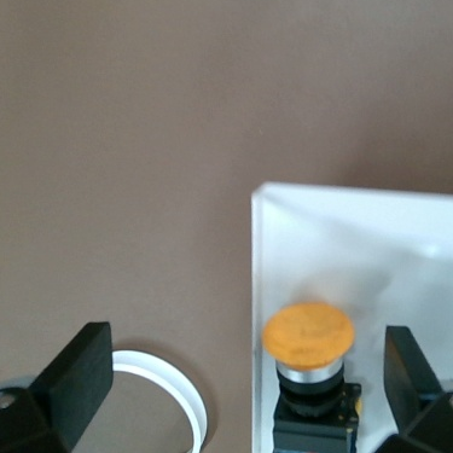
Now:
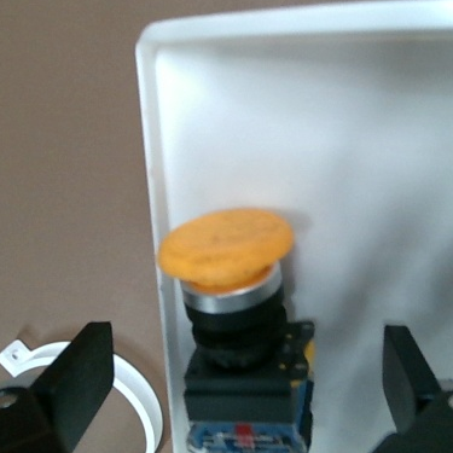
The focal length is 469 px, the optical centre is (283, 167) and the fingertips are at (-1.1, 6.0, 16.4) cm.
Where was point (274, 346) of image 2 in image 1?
[336, 404]
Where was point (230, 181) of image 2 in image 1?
[308, 278]
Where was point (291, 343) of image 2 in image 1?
[346, 400]
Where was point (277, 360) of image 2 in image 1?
[337, 413]
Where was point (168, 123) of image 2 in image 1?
[268, 242]
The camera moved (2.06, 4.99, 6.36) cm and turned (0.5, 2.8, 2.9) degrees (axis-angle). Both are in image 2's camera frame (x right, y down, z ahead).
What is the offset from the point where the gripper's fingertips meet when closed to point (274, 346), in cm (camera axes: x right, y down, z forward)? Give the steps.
Match in image 1: (336, 404)
Lens distortion: small
With the camera's turn undone = (336, 404) rotated by (-0.5, -2.8, -2.9) degrees = (325, 406)
Parallax in y = 406 − 346 = 60 px
Pixels from centre = 406 − 167 = 239 px
Depth = (focal length × move down − pixels from centre × move ahead) / parallax = (469 × 4.99 − 239 × 6.36) / 60 = (2340.31 − 1520.04) / 60 = 820.27 / 60 = 13.7 cm
Right of the camera = (x − centre x) × depth / focal length = (274 − 283) × 13.7 / 469 = -0.3 cm
Down from the camera = (y − centre y) × depth / focal length = (346 − 167) × 13.7 / 469 = 5.2 cm
Offset = (right, down, depth) − fingertips = (-0.3, 5.2, 13.7) − (-1.1, 6.0, 16.4) = (0.8, -0.8, -2.7) cm
Would closing now pinch that exact spot? maybe
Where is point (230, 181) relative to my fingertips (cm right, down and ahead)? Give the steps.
Match in image 1: (308, 278)
Lens distortion: small
With the camera's turn undone = (308, 278) rotated by (-0.5, -2.8, -2.9) degrees = (291, 281)
Parallax in y = 281 − 181 = 100 px
Pixels from centre = 281 − 167 = 114 px
Depth = (focal length × move down − pixels from centre × move ahead) / parallax = (469 × 4.99 − 114 × 6.36) / 100 = (2340.31 − 725.04) / 100 = 1615.27 / 100 = 16.2 cm
Right of the camera = (x − centre x) × depth / focal length = (230 − 283) × 16.2 / 469 = -1.8 cm
Down from the camera = (y − centre y) × depth / focal length = (181 − 167) × 16.2 / 469 = 0.5 cm
Offset = (right, down, depth) − fingertips = (-1.8, 0.5, 16.2) − (-1.1, 6.0, 16.4) = (-0.7, -5.5, -0.2) cm
Would closing now pinch that exact spot? no
